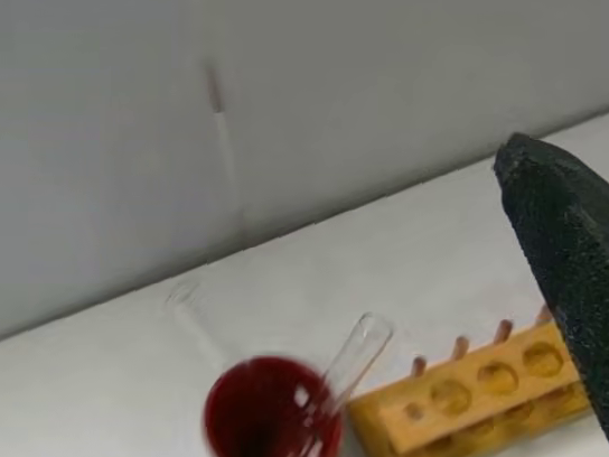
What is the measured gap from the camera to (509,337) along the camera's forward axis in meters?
0.465

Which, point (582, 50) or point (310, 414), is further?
point (582, 50)

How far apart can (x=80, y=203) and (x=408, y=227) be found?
269mm

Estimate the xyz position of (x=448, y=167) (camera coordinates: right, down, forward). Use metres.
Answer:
(0.120, -0.054, 0.657)

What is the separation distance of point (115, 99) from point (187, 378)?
0.735ft

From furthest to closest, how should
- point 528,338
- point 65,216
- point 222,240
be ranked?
point 222,240, point 65,216, point 528,338

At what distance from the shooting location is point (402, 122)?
58.9 cm

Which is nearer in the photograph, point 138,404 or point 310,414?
point 310,414

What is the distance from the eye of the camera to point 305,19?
0.469 meters

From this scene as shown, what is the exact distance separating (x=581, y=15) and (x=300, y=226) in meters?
0.269

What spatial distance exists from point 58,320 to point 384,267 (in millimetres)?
270

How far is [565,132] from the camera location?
66.8 centimetres

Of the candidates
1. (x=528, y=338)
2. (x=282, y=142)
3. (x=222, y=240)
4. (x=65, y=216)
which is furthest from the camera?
(x=222, y=240)

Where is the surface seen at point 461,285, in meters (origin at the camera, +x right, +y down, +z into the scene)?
(0.115, 0.042, 0.587)

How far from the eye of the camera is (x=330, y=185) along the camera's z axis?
611 millimetres

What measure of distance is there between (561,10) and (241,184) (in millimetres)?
268

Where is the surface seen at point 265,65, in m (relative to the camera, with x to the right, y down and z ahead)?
(-0.027, -0.110, 0.485)

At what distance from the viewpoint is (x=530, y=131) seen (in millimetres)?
664

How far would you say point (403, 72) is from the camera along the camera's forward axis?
546 millimetres

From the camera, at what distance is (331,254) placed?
1.995 ft

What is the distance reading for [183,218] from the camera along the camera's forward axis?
566 millimetres

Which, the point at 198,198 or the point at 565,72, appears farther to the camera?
the point at 565,72

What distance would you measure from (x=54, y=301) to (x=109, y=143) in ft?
0.559
